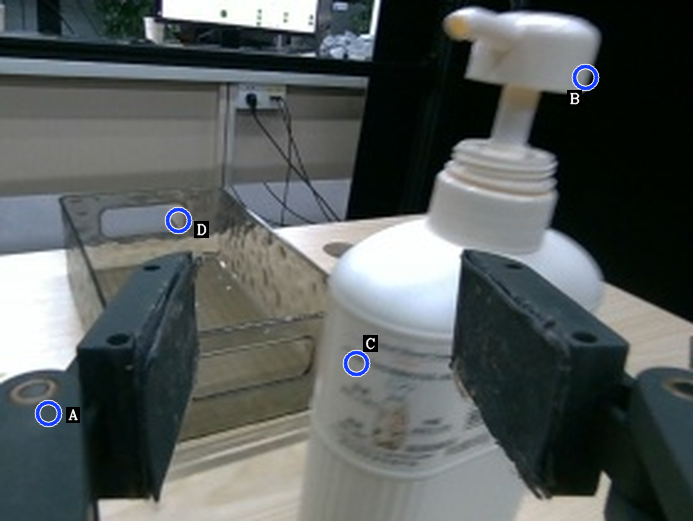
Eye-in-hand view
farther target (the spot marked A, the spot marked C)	The spot marked C.
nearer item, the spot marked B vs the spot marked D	The spot marked B.
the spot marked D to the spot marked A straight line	48.5 cm.
